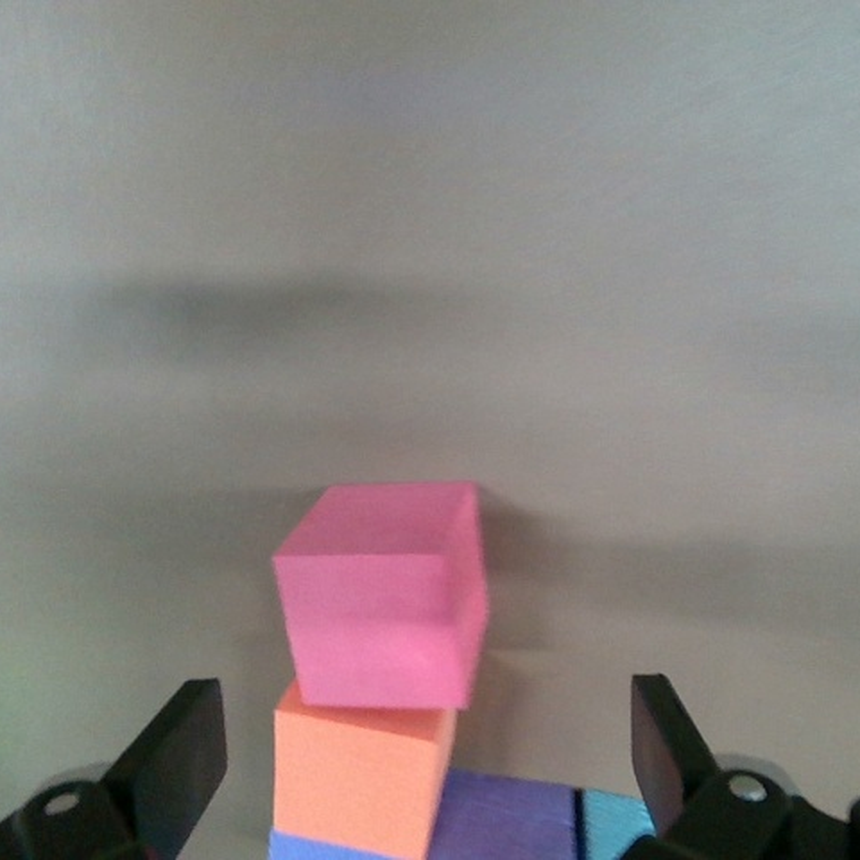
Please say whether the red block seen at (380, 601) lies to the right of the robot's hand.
no
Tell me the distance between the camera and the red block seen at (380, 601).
Around 224 millimetres.
